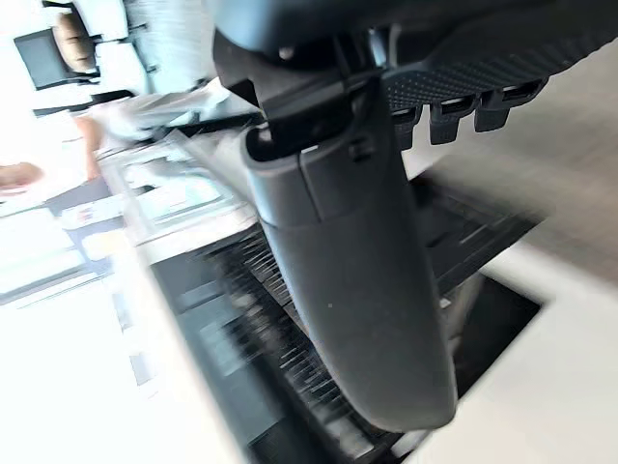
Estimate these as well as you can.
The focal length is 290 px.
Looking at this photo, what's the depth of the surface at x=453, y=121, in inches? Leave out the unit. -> 4.5
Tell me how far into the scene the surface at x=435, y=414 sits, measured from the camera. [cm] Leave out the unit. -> 9.2
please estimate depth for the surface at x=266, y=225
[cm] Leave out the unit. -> 6.1
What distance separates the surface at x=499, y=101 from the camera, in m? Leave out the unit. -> 0.100
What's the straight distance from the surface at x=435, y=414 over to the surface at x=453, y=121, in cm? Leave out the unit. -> 10.4
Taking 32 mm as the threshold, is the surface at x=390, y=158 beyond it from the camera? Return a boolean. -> True
